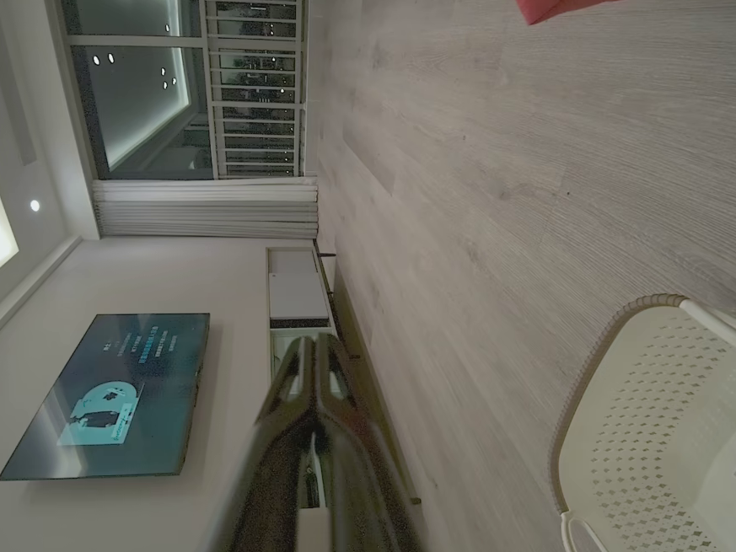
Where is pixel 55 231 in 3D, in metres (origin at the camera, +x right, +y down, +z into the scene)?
(-2.941, -0.425, 3.576)

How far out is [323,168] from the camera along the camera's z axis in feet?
11.84

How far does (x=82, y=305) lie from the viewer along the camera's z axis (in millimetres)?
2755

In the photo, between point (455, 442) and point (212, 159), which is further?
point (212, 159)

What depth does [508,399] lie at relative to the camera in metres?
0.93

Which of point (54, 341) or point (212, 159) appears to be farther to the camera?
point (212, 159)

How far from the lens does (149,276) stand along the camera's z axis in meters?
3.19

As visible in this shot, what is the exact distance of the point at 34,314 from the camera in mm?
2628

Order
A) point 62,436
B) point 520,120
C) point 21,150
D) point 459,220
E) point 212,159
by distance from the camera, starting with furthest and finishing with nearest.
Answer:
point 212,159, point 21,150, point 62,436, point 459,220, point 520,120

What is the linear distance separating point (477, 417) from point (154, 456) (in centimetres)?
138.2

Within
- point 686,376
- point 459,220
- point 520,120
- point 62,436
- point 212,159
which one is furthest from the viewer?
point 212,159

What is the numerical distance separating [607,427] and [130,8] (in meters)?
4.71

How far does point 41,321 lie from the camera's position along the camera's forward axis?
2562mm

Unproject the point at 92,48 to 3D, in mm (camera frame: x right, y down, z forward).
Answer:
(-2620, -2186, 3649)

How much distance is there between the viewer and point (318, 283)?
2497 mm

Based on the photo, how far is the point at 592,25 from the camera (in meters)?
0.67

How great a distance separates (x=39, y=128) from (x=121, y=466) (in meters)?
3.38

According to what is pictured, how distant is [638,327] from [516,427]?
1.722 ft

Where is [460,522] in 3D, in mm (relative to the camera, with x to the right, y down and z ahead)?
(250, 673, 1173)

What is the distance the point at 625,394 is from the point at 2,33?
4.71 m

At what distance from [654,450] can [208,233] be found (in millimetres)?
3904

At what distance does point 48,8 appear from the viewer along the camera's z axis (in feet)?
10.15

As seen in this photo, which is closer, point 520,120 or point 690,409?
point 690,409
